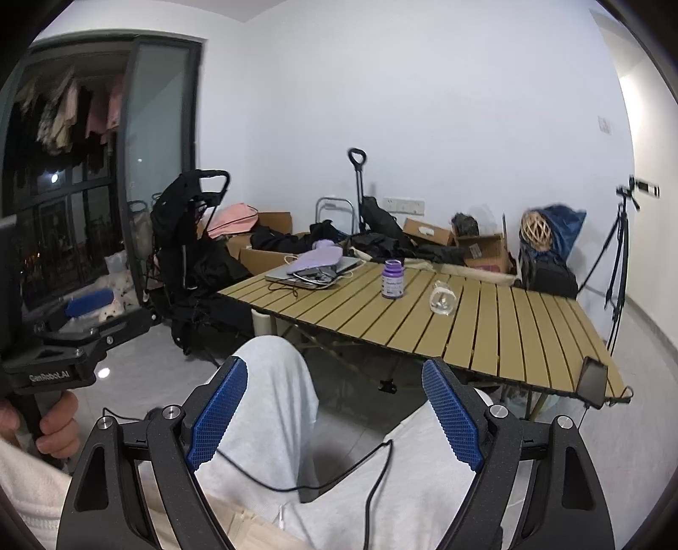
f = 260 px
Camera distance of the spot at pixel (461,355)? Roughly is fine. 46 centimetres or so.
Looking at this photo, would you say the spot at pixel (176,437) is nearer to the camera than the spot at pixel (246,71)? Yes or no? yes
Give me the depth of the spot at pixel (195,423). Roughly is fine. Estimated at 7 centimetres.
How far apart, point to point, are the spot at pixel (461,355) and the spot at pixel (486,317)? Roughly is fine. It's about 19 centimetres.
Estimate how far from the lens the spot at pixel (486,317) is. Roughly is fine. It's 59 centimetres away.
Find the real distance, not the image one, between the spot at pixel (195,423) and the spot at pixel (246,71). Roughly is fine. Roughly 219 centimetres.
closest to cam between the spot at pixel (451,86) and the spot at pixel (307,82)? The spot at pixel (451,86) is closest.
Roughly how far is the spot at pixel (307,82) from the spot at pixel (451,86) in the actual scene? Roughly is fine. I'd say 91 centimetres.
